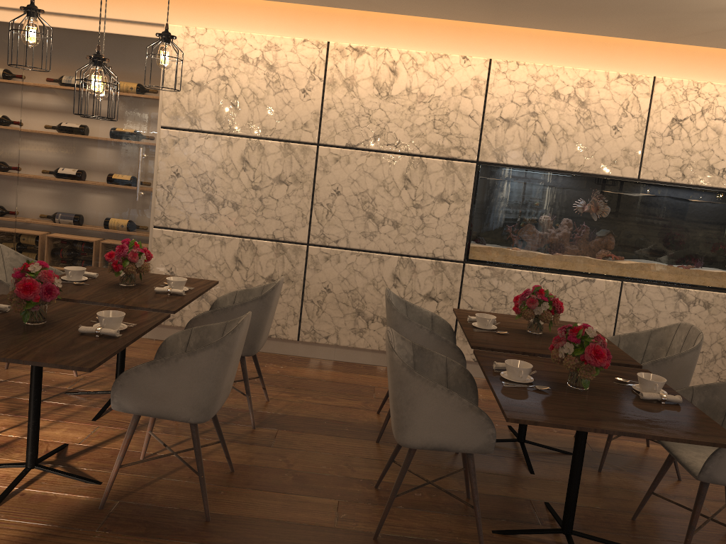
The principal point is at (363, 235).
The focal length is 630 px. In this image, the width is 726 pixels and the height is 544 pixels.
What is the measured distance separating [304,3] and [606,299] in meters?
3.20

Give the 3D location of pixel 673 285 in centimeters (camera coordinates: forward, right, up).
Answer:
(493, 244, -40)

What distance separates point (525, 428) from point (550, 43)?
2848mm

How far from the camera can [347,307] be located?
5.02m

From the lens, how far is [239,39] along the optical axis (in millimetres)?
4826

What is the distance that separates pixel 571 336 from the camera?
2.76 metres

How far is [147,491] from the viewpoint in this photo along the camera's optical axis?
2887 mm

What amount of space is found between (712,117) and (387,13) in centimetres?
260

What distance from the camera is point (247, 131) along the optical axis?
16.1ft

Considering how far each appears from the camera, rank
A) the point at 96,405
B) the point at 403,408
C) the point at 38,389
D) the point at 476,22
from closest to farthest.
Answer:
the point at 403,408, the point at 38,389, the point at 96,405, the point at 476,22

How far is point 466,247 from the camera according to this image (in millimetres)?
4956

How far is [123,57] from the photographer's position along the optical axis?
4.91 m

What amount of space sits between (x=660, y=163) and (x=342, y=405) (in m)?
3.02

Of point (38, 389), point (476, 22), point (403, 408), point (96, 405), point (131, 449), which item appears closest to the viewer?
point (403, 408)

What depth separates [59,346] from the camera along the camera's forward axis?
8.50 feet

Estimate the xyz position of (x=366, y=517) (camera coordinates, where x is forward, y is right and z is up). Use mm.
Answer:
(2871, 18, -1291)

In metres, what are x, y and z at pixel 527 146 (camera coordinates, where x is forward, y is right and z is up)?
(4.84, 1.27, 0.69)

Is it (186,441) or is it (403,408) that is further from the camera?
(186,441)

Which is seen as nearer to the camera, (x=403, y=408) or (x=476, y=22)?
(x=403, y=408)

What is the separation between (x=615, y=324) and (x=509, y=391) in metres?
2.70

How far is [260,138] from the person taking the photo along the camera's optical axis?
16.1ft

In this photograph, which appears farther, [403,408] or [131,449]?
[131,449]

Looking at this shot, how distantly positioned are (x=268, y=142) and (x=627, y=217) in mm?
2862
